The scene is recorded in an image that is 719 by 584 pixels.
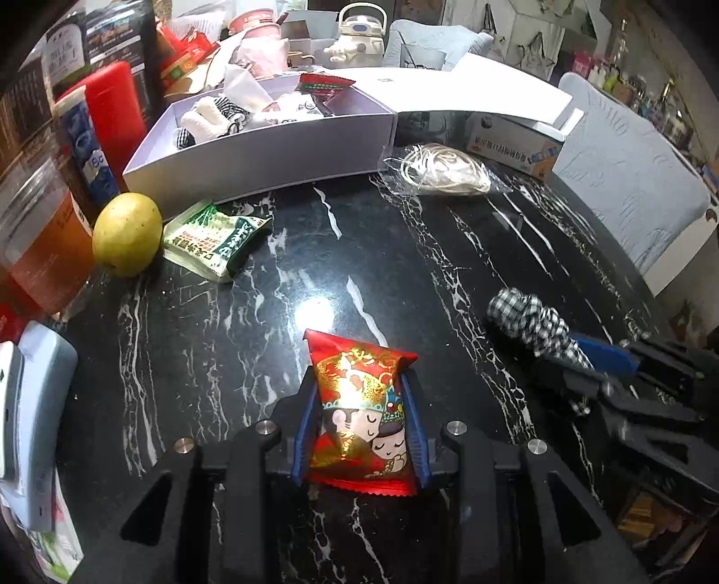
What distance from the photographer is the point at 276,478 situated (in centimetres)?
6.5

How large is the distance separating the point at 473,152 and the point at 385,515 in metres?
0.358

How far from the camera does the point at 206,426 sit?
10.9 centimetres

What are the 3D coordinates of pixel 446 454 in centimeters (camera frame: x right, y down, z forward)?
(2.6, 4.4, 6.9)

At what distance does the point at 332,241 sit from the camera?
0.583ft

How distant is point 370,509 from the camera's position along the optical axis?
9.6 cm

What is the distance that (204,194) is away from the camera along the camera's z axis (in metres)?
0.180

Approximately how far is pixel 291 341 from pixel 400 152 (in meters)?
0.183

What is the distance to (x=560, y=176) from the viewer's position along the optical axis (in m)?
0.442

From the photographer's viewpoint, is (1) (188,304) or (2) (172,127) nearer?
(1) (188,304)

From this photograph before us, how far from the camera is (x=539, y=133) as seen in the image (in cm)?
22.4

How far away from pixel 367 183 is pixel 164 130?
0.254 m

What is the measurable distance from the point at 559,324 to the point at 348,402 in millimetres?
118

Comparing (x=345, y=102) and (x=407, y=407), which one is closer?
(x=407, y=407)

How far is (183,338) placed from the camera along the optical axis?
132 millimetres

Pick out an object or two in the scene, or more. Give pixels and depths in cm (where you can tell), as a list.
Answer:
- black marble table (404, 279): 16.5 cm
- red snack packet (359, 404): 9.4 cm
- yellow lemon (128, 234): 12.2 cm
- green packet (210, 237): 16.1 cm
- open white box (269, 148): 17.3 cm
- chair (629, 189)

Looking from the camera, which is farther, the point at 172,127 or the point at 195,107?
the point at 172,127

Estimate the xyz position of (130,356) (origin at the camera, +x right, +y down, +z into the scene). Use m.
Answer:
(-0.136, 0.032, 0.121)
